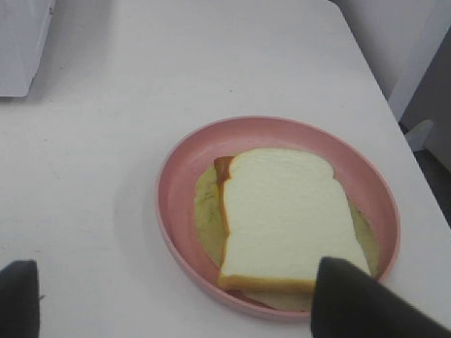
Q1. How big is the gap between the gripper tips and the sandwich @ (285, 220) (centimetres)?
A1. 26.8

